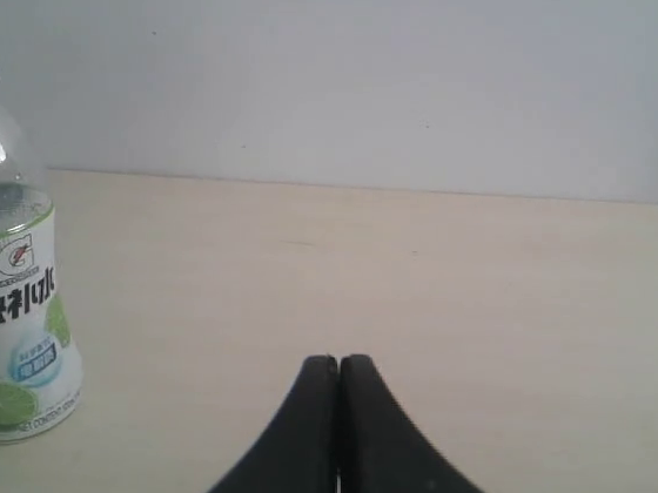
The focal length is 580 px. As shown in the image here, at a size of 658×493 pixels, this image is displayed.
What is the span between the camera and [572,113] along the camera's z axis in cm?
65.9

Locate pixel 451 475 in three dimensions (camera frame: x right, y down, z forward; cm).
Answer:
(1.6, 3.0, 7.6)

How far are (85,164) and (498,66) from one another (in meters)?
0.497

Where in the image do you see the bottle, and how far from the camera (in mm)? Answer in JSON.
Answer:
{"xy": [7, 274], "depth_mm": 301}

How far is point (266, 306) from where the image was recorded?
1.613 feet

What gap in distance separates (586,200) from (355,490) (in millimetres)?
721

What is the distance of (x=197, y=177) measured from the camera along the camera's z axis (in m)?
0.713

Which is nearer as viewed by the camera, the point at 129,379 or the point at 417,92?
the point at 129,379

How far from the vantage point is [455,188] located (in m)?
0.716

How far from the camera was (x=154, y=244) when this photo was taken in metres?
0.568

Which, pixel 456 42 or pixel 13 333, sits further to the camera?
pixel 456 42

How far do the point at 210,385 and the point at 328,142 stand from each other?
362 millimetres

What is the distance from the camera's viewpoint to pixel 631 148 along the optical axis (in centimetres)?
68.2

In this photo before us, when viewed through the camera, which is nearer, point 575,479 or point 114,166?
point 575,479

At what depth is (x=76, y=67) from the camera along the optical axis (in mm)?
643

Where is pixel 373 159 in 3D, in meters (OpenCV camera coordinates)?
(0.053, -0.106, 0.696)

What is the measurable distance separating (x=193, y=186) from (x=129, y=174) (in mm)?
84

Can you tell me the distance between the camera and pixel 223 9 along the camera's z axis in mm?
604
